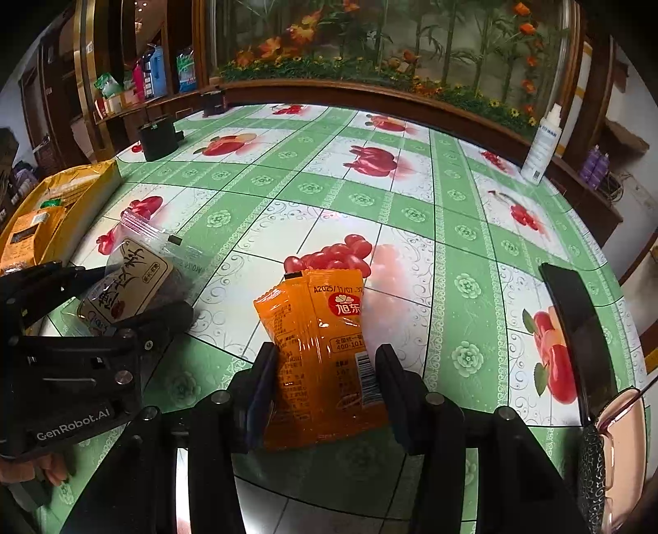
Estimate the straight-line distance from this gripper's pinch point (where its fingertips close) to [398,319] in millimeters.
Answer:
48

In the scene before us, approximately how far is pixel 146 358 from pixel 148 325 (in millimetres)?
39

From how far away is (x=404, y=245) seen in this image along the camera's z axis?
0.185 m

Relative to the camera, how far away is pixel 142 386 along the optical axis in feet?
0.352

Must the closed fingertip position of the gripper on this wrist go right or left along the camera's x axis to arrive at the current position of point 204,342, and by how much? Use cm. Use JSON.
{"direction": "left", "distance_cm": 6.9}

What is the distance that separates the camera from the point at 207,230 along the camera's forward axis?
0.611ft

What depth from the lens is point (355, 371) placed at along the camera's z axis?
0.104 metres

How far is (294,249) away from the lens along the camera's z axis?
0.175 meters

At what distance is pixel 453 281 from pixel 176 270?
187mm

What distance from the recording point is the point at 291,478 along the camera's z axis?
89 millimetres

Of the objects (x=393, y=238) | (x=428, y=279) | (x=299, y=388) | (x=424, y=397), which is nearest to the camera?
(x=424, y=397)

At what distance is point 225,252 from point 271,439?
0.129 m

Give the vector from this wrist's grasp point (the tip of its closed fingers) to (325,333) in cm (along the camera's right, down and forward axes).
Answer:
(-0.1, -1.5, -2.0)

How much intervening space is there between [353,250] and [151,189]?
0.245m

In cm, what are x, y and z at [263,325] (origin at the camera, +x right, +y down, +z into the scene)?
(-3.2, 2.2, 12.7)

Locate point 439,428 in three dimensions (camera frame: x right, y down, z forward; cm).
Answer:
(3.3, 4.2, 5.9)

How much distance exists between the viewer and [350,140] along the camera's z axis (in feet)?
1.045

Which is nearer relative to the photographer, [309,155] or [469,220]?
[469,220]

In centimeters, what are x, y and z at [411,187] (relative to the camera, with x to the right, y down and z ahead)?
(9.2, -10.3, 24.5)

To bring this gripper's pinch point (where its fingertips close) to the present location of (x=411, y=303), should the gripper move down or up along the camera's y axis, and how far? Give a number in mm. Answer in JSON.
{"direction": "up", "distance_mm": 24}

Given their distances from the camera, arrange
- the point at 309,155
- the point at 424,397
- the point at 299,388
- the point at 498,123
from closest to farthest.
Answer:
1. the point at 424,397
2. the point at 299,388
3. the point at 309,155
4. the point at 498,123

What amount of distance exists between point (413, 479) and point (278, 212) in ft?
0.679

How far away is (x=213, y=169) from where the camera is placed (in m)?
0.253

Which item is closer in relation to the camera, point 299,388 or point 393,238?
point 299,388

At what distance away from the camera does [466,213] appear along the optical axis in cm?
22.5

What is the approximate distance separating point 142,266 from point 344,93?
3.782 ft

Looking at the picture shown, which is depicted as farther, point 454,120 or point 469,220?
point 454,120
